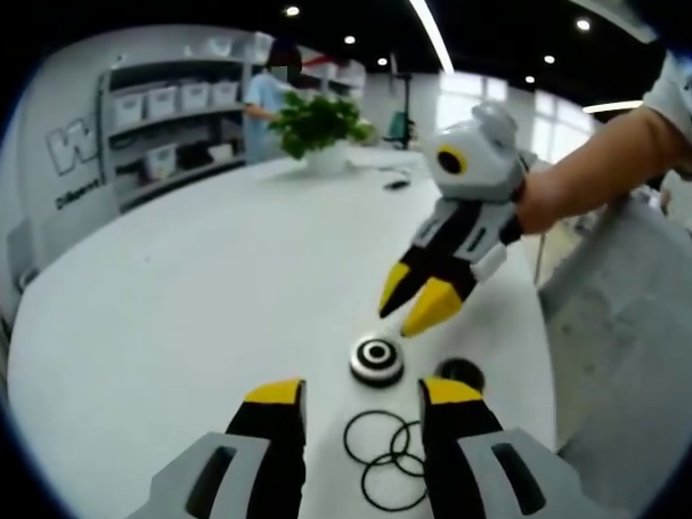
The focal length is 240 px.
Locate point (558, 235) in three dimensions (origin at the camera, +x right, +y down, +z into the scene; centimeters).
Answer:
(262.5, -33.5, 215.8)

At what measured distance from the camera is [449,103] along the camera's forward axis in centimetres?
395.5

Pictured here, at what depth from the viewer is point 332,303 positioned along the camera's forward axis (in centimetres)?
24.9

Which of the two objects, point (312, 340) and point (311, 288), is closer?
point (312, 340)

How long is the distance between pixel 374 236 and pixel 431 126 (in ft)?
16.88

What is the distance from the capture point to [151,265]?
0.32m

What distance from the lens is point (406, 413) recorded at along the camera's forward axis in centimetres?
14.3

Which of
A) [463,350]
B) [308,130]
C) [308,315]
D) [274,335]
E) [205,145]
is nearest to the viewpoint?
[463,350]

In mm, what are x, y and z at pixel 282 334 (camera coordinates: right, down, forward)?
(-60, 69, 212)

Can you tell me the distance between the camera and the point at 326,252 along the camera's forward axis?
345mm

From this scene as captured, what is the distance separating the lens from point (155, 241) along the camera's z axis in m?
0.40

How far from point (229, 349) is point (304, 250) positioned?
190 mm

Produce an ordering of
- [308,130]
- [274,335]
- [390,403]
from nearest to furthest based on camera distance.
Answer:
[390,403] < [274,335] < [308,130]

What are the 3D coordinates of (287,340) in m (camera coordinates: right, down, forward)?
(-0.053, 0.072, 0.206)

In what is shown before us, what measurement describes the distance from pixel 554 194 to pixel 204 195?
874 mm

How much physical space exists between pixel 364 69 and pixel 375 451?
17.920 feet

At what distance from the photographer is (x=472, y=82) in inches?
138.29

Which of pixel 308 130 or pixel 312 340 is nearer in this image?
pixel 312 340

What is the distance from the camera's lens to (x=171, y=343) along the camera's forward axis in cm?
18.9

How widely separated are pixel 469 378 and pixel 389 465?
8.5cm

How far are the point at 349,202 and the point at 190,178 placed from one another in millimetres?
2353

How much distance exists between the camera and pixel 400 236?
388 millimetres
